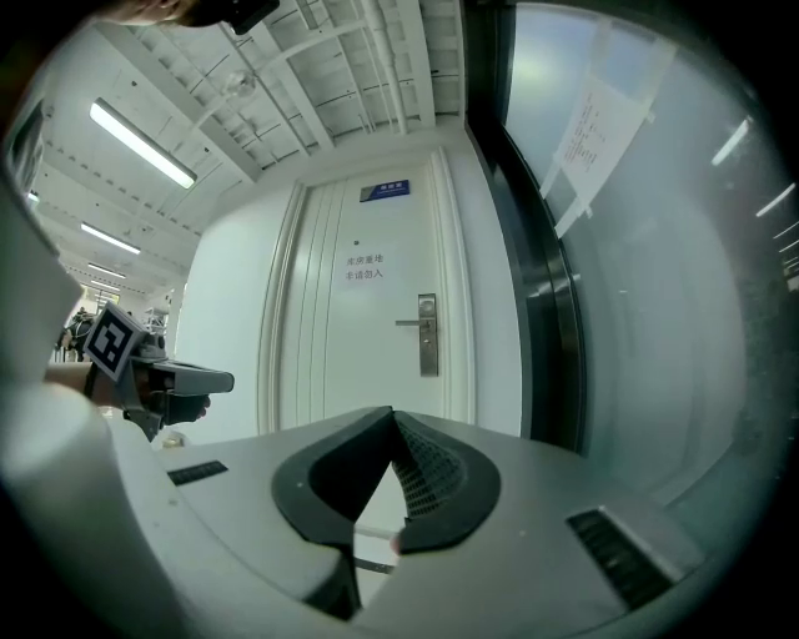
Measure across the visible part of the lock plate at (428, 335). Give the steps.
Physical span ~ 33.6 cm
Opposite edges: (426, 295), (429, 376)
Span in pixels = sqrt((429 - 426)**2 + (376 - 295)**2) = 81 px
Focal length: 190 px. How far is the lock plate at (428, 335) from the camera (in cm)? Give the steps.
Depth = focal length * physical span / span in pixels = 190 * 33.6 / 81 = 78.8 cm
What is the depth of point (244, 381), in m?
0.860
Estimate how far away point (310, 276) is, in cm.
95.1
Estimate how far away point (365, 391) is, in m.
0.768
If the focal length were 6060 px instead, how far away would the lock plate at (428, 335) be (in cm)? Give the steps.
Depth = focal length * physical span / span in pixels = 6060 * 33.6 / 81 = 2513.8 cm
